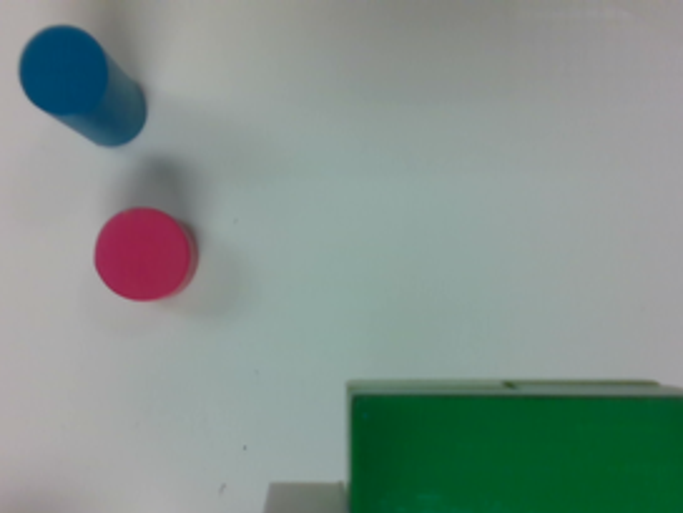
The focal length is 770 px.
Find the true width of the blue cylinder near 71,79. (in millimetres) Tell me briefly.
The width of the blue cylinder near 71,79 is 25mm.
